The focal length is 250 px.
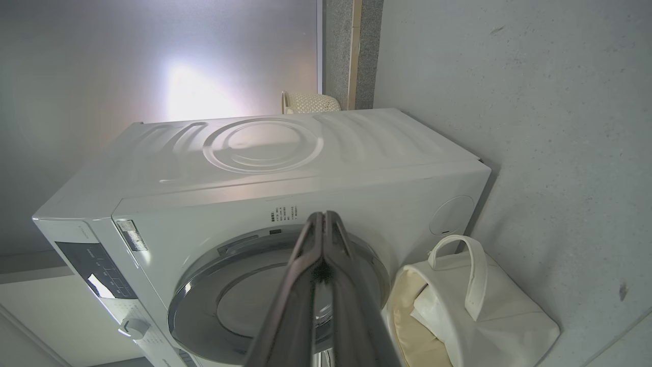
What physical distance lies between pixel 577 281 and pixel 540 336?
0.351ft

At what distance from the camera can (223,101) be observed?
3.679ft

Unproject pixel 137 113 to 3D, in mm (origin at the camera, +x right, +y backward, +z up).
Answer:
(-810, -1063, 288)

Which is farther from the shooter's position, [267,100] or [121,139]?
[267,100]

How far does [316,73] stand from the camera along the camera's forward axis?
115.3 centimetres

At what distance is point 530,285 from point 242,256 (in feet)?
1.740

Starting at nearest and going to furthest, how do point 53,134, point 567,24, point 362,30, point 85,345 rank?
1. point 567,24
2. point 362,30
3. point 53,134
4. point 85,345

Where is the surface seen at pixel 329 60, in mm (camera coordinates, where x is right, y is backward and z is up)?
(22, -1018, 490)

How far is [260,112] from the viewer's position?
3.875 ft

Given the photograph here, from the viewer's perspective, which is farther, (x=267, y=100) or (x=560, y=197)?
(x=267, y=100)

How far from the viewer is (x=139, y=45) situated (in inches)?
37.59

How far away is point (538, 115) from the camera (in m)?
0.415

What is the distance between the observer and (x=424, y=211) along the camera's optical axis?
1.596ft

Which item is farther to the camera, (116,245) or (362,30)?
(362,30)

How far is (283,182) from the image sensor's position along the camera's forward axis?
0.432 m

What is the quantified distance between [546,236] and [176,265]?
0.636 m

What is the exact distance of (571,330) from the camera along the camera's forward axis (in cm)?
39.0

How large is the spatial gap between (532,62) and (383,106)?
0.487 meters

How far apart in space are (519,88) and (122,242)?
0.713 metres

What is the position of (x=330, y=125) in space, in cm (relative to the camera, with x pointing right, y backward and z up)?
(1.5, -66.0, 14.6)

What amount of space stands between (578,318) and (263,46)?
1243mm

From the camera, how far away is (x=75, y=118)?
100.9 centimetres

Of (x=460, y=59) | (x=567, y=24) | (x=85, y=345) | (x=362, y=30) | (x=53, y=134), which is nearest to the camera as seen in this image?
(x=567, y=24)
